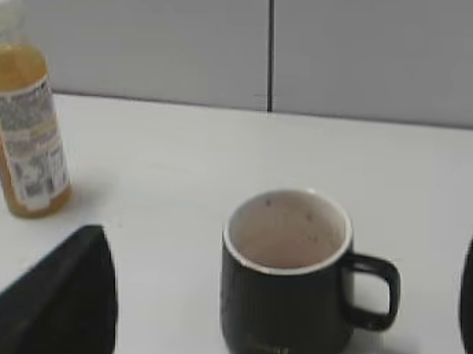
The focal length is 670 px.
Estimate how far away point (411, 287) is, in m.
0.491
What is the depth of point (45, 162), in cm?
52.2
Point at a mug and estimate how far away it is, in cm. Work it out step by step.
Pixel: (287, 302)
Edges: (244, 203), (341, 353)
Apparent size = √((341 - 244)² + (353 - 203)²) = 179 px
True size ≈ 11.3 cm
Distance = focal length × true size / apparent size = 670 × 11.3 / 179 = 42.3 cm
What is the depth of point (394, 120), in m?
0.671
